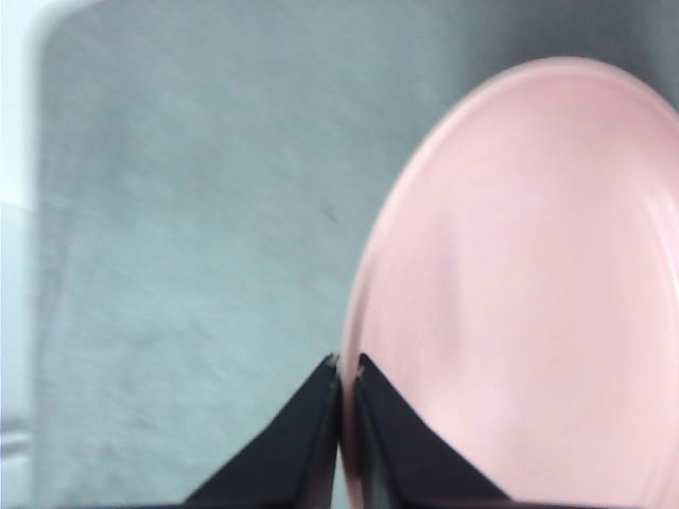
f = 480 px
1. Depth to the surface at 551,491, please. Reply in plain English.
0.162 m, roughly.
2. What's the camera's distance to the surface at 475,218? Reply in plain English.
0.156 m or so.
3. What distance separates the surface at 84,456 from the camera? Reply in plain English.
0.467 m from the camera.
